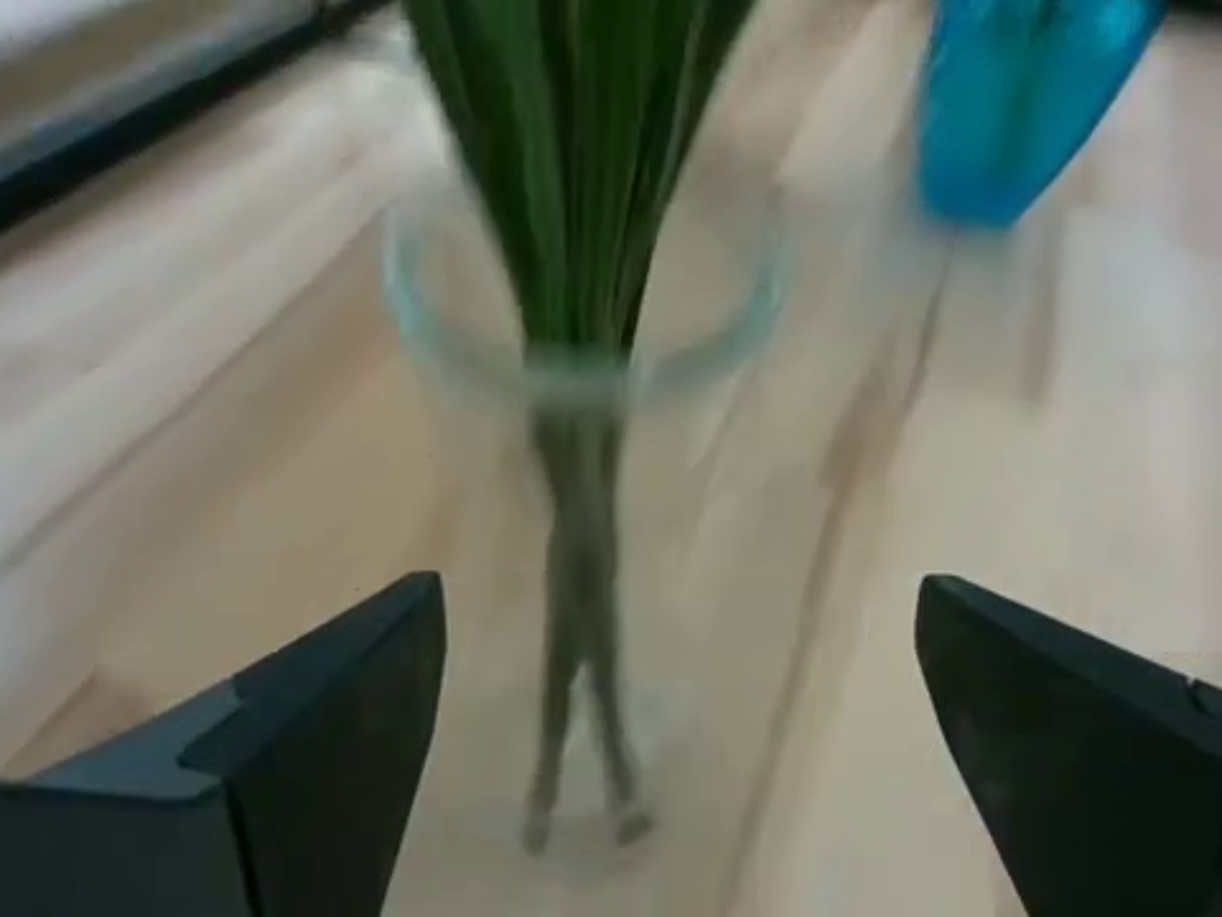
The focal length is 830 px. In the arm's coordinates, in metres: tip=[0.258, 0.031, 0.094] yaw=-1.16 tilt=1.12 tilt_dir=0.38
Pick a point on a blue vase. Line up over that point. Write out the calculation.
Blue vase: at (1029, 59)
Spot straight below the gripper: (614, 902)
Gap right in the image ≈ 0.164 m
Gap up in the image ≈ 0.295 m
Image right, in the arm's axes = (cos(yaw), sin(yaw)) = (cos(-1.16), sin(-1.16)) = (0.399, -0.917)
Image up, in the arm's axes = (-sin(yaw), cos(yaw)) = (0.917, 0.399)
Move = gap right × image right + gap up × image up = 0.164 × (0.399, -0.917) + 0.295 × (0.917, 0.399) = (0.336, -0.033) m
Target = tip + move = (0.258, 0.031) + (0.336, -0.033) = (0.594, -0.002) m
Length of the move = √(0.336² + (-0.033)²) = 0.338 m
Lined up before moving (within 0.02 m)? 0.338 ≥ 0.02, so no
